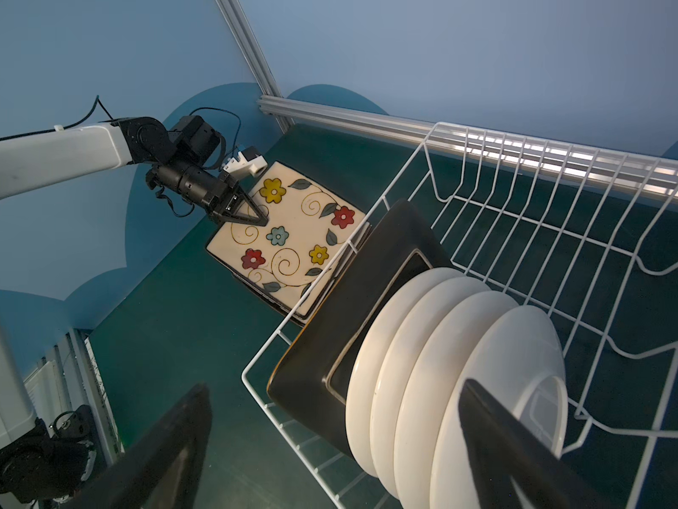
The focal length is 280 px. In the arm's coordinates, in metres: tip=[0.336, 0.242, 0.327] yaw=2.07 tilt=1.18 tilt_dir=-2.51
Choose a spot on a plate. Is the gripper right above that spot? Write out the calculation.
Plate: pixel (412, 292)
Spot straight below the gripper: (395, 451)
Gap right in the picture ~ 0.034 m
Gap up in the picture ~ 0.104 m
Picture right, in the arm's axes = (cos(yaw), sin(yaw)) = (cos(2.07), sin(2.07)) = (-0.479, 0.878)
Picture up, in the arm's axes = (-sin(yaw), cos(yaw)) = (-0.878, -0.479)
Move = gap right * picture right + gap up * picture up = 0.034 * (-0.479, 0.878) + 0.104 * (-0.878, -0.479) = (-0.108, -0.020) m
Target = tip + move = (0.336, 0.242) + (-0.108, -0.020) = (0.228, 0.222) m
Length of the move = sqrt((-0.108)**2 + (-0.020)**2) = 0.110 m
Lined up (within 0.02 m)? 0.110 >= 0.02, so no
